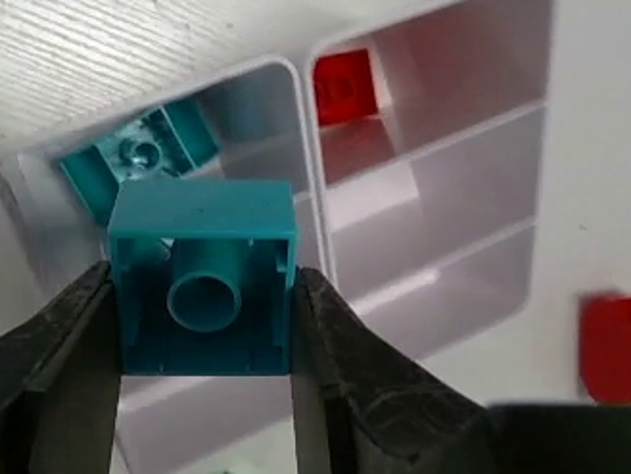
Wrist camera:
Prompt: What's the depth to the blue plastic brick near [200, 248] in mm?
Response: 128 mm.

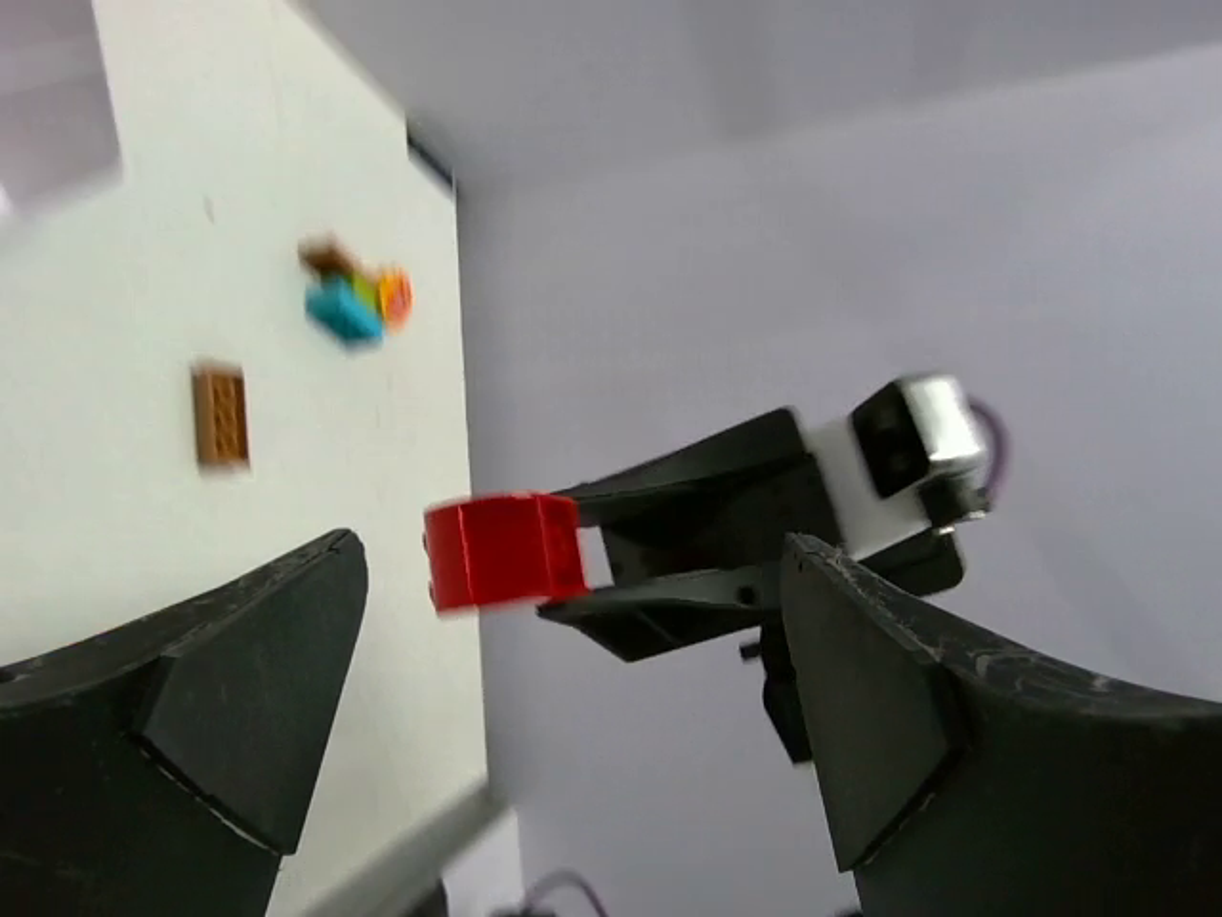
Prompt: What's the depth to the brown lego near [218, 386] in mm?
Response: 471 mm.

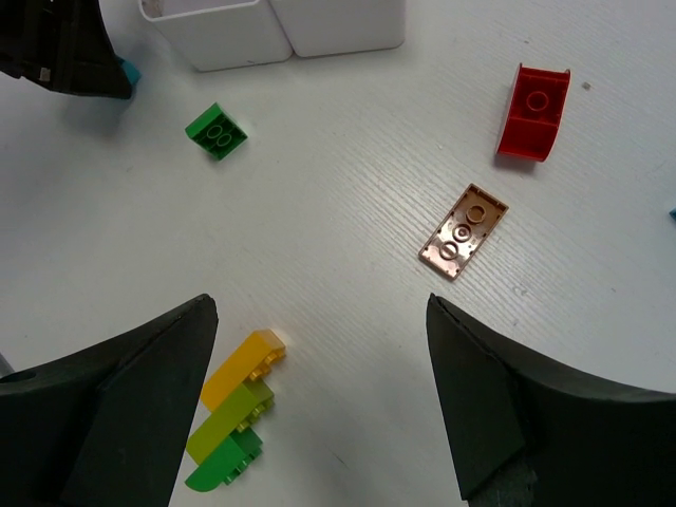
Prompt: What's the depth to the brown lego in mm?
Response: 297 mm.

